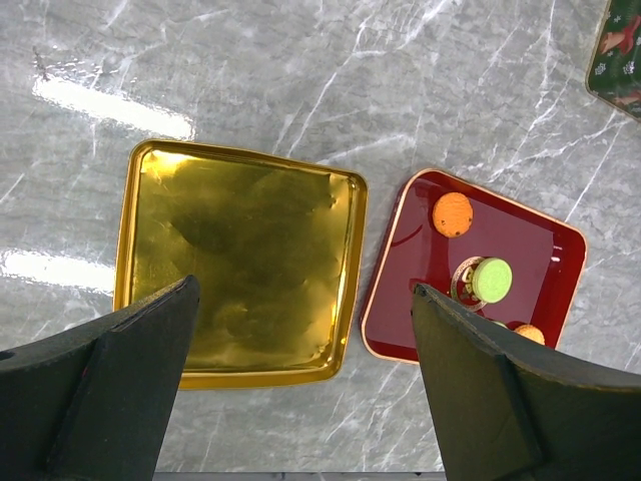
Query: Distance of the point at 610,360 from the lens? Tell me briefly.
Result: Roughly 484 millimetres.
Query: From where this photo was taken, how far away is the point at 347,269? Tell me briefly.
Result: About 330 millimetres.
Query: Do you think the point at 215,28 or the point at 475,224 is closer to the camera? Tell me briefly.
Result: Pretty sure it's the point at 215,28.
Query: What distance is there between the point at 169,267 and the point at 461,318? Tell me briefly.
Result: Estimated: 229 millimetres.
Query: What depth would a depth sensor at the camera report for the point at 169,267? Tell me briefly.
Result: It's roughly 282 millimetres from the lens.
